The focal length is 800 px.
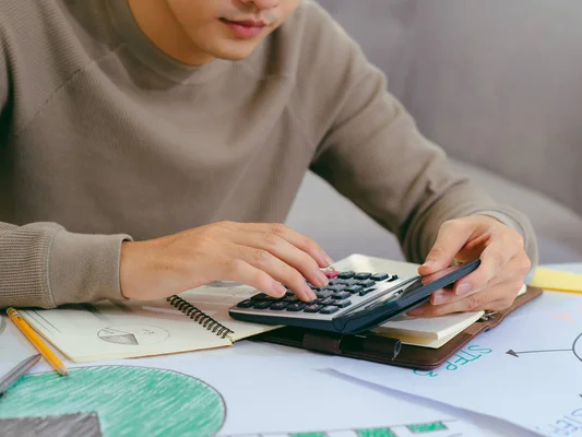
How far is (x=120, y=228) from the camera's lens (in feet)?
3.47

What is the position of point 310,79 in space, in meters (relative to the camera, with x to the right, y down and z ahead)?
(0.03, -0.21, 1.18)

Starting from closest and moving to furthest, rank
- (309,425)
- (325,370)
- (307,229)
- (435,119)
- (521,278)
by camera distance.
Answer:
(309,425) → (325,370) → (521,278) → (307,229) → (435,119)

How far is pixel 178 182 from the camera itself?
106cm

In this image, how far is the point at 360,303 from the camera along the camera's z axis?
2.24 ft

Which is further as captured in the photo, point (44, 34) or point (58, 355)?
point (44, 34)

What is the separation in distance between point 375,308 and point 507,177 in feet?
4.28

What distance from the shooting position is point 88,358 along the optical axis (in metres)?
0.62

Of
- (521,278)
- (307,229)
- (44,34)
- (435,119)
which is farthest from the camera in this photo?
(435,119)

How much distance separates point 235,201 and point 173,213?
12 cm

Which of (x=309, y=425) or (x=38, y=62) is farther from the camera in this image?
(x=38, y=62)

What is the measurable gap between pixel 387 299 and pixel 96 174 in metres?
0.50

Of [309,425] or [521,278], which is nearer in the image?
[309,425]

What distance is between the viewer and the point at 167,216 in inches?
42.6

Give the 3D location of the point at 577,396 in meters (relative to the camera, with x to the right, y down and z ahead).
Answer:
(0.21, 0.13, 0.59)

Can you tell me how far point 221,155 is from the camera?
3.53ft

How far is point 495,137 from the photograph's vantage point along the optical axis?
185cm

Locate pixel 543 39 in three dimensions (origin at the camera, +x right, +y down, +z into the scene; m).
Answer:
(0.56, -0.40, 1.77)

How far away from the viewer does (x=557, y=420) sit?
545 mm

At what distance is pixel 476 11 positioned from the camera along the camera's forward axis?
6.25 feet

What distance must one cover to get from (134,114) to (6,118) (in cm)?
15

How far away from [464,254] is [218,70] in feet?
1.42

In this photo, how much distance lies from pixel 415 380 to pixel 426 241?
0.47 metres
